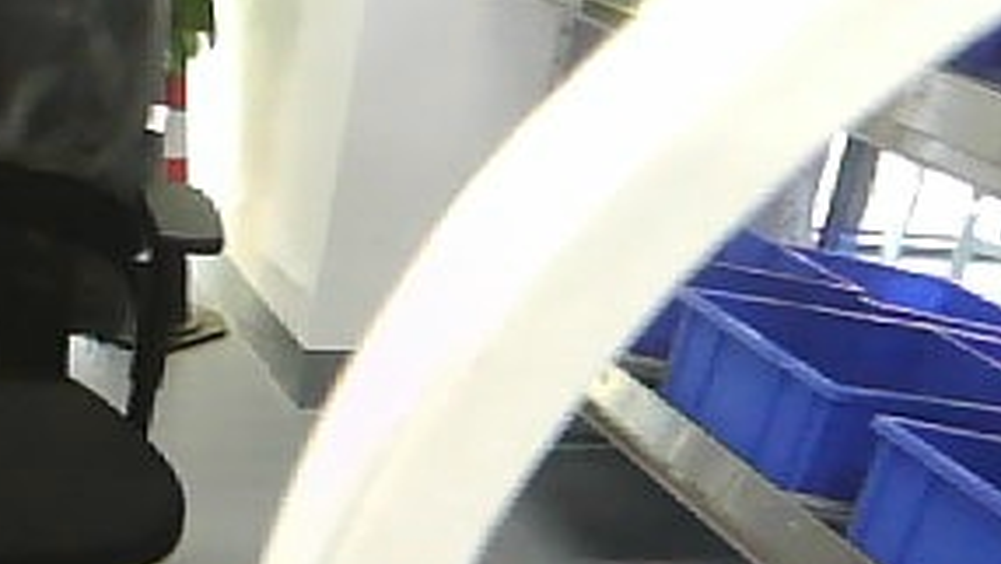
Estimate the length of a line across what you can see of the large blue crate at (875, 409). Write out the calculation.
Actual size ≈ 38.9 cm
Opposite edges: (670, 380), (999, 427)
Size in pixels = √((999 − 670)² + (427 − 380)²) = 332 px
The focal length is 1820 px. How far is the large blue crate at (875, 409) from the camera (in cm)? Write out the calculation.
Depth = focal length × actual size / size in pixels = 1820 × 38.9 / 332 = 213.2 cm
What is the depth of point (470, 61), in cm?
281.8
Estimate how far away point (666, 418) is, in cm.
232.5
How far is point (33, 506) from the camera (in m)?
1.68
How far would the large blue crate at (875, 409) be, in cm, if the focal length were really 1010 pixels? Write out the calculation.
Depth = focal length × actual size / size in pixels = 1010 × 38.9 / 332 = 118.3 cm
